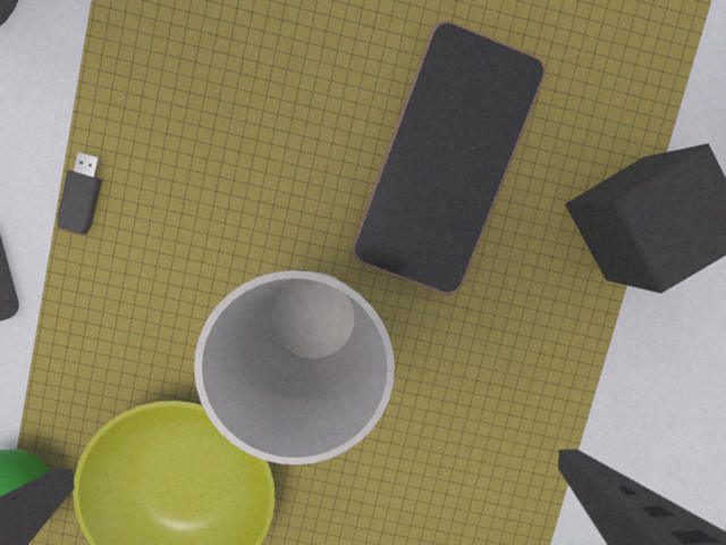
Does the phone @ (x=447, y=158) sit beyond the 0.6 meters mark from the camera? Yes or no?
No
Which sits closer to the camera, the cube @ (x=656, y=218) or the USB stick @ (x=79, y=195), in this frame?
From the camera's viewpoint, the closer of the cube @ (x=656, y=218) and the USB stick @ (x=79, y=195) is the cube.
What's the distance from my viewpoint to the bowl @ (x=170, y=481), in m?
The bowl @ (x=170, y=481) sits 0.305 meters from the camera.
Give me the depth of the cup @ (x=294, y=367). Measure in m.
The z-distance from the camera to the cup @ (x=294, y=367) is 0.281 meters.
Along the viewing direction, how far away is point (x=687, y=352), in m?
The distance from the camera to point (x=687, y=352) is 0.312 meters.
